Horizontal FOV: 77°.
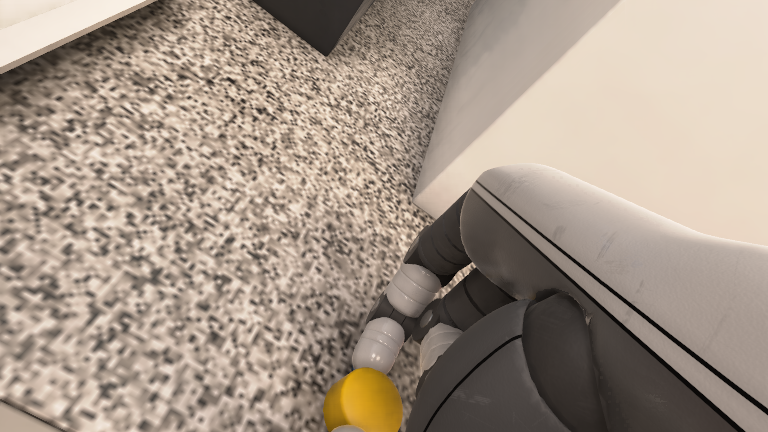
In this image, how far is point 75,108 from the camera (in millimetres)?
222

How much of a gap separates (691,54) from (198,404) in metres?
0.272

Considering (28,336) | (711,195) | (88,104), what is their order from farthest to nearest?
1. (711,195)
2. (88,104)
3. (28,336)

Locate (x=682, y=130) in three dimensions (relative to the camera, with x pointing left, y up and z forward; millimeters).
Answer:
(-161, 46, 260)

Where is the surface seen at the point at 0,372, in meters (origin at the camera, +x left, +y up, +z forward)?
(0.121, -0.050, 0.152)

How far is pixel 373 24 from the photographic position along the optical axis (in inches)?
18.32

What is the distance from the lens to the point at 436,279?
22.7cm

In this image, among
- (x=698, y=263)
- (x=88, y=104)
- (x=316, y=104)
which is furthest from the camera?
(x=316, y=104)

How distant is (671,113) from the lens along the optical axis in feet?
0.840

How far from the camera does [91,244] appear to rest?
191 mm

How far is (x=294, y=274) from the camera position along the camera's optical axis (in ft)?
0.789

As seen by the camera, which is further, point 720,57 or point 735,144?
point 735,144

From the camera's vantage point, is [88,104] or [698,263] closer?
[698,263]

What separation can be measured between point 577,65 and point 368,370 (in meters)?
0.186

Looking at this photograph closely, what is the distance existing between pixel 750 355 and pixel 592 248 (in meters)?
0.036

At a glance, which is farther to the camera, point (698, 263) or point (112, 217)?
point (112, 217)

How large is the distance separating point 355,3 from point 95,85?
0.611 feet

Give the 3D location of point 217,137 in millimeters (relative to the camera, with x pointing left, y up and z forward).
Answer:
(91, 43, 263)

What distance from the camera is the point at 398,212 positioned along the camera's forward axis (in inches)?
12.54

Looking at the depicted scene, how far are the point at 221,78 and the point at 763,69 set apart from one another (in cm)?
28.9

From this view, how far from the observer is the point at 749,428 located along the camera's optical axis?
6.5 cm

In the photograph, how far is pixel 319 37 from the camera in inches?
14.49

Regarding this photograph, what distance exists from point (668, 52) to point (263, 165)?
218mm
